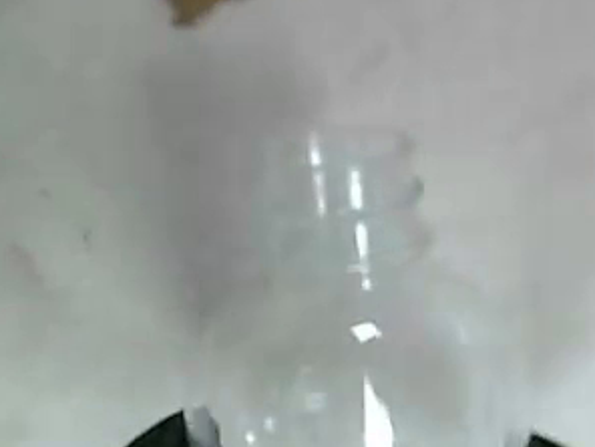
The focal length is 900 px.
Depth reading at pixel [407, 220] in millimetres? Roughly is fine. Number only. 132
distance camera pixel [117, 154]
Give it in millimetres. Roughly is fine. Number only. 136
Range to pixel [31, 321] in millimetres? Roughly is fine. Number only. 143
